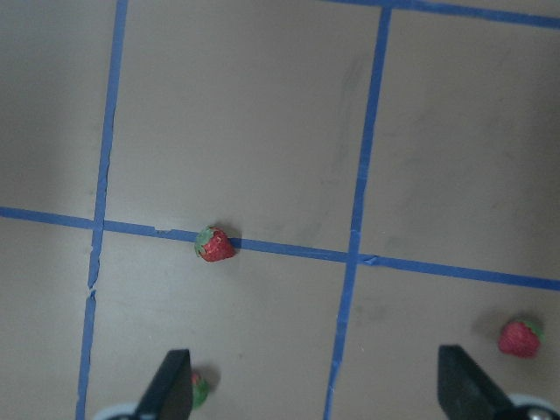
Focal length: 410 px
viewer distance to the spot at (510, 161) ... 37.2 cm
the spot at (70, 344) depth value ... 39.9 cm
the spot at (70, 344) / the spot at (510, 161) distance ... 45.4 cm
